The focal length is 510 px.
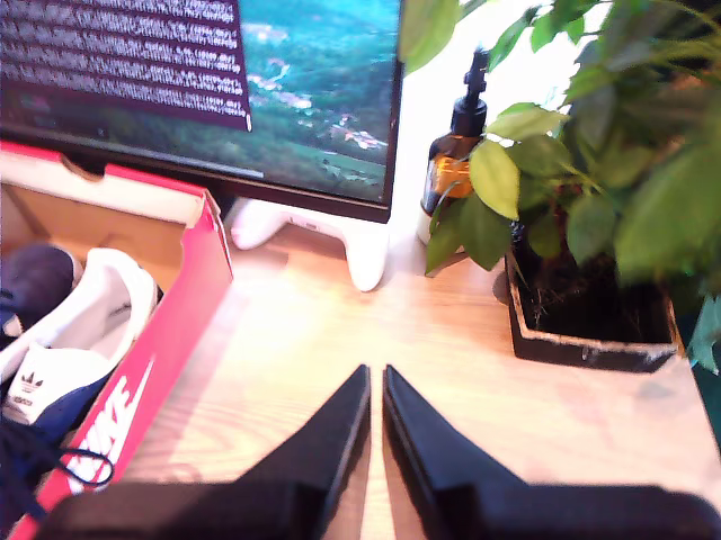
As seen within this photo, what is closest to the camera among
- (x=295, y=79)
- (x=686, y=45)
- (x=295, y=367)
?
(x=686, y=45)

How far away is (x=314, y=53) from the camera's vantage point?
0.305 metres

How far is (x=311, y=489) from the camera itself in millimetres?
65

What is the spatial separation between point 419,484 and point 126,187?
387mm

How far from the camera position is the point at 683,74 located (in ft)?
0.845

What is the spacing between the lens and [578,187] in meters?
0.307

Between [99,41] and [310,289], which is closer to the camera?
[99,41]

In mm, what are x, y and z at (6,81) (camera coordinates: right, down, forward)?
(-269, -141, 381)

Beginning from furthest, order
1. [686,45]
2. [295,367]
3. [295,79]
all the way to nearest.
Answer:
1. [295,367]
2. [295,79]
3. [686,45]

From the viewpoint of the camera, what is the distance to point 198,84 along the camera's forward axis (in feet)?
1.119

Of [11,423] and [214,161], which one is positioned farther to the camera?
[214,161]

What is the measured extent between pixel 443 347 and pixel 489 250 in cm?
10.9

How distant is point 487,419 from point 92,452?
0.272 meters

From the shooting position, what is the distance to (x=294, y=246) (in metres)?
0.522

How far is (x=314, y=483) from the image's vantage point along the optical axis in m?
0.076

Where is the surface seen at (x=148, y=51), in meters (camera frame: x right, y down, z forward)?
(-0.141, -0.141, 0.332)

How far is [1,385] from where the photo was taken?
32.2 cm

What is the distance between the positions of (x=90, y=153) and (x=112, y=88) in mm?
70

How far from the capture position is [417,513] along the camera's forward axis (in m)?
0.084

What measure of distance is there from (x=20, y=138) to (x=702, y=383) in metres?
0.605

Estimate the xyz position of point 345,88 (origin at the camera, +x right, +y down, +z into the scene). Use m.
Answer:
(-0.013, -0.112, 0.317)

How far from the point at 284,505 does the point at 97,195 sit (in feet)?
1.408
